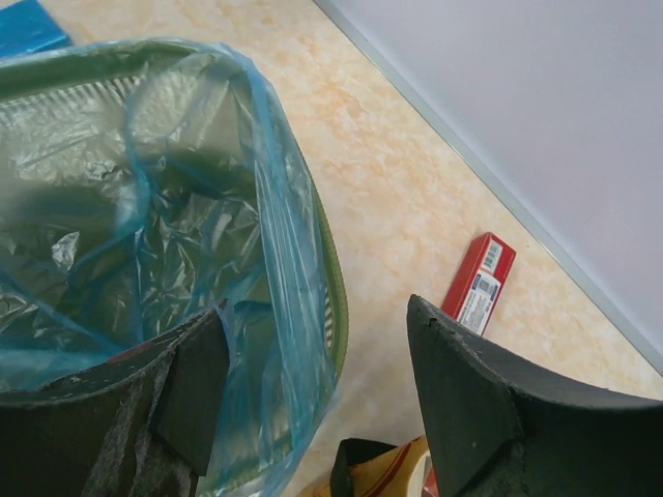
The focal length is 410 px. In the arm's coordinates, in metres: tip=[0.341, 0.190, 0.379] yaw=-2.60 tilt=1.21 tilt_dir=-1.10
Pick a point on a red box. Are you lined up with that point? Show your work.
Red box: pixel (480, 280)
Where the gripper would land if it went straight down: (268, 366)
Gap right in the picture: about 0.258 m
Gap up in the picture: about 0.104 m
Picture right, in the arm's axes = (cos(yaw), sin(yaw)) = (cos(-2.60), sin(-2.60)) = (-0.857, -0.516)
Picture up, in the arm's axes = (-sin(yaw), cos(yaw)) = (0.516, -0.857)
Move = gap right * picture right + gap up * picture up = 0.258 * (-0.857, -0.516) + 0.104 * (0.516, -0.857) = (-0.167, -0.222) m
New position = tip + move = (0.341, 0.190) + (-0.167, -0.222) = (0.174, -0.032) m
Length of the move = sqrt((-0.167)^2 + (-0.222)^2) = 0.278 m
Lined up (within 0.02 m)? 0.278 >= 0.02, so no
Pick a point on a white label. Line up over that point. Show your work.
White label: pixel (480, 300)
Where the gripper would land if it went straight down: (268, 366)
Gap right in the picture: about 0.254 m
Gap up in the picture: about 0.077 m
Picture right, in the arm's axes = (cos(yaw), sin(yaw)) = (cos(-2.60), sin(-2.60)) = (-0.857, -0.516)
Picture up, in the arm's axes = (-sin(yaw), cos(yaw)) = (0.516, -0.857)
Move = gap right * picture right + gap up * picture up = 0.254 * (-0.857, -0.516) + 0.077 * (0.516, -0.857) = (-0.178, -0.197) m
New position = tip + move = (0.341, 0.190) + (-0.178, -0.197) = (0.163, -0.007) m
Length of the move = sqrt((-0.178)^2 + (-0.197)^2) = 0.266 m
Lined up already (within 0.02 m)? 0.266 >= 0.02, so no
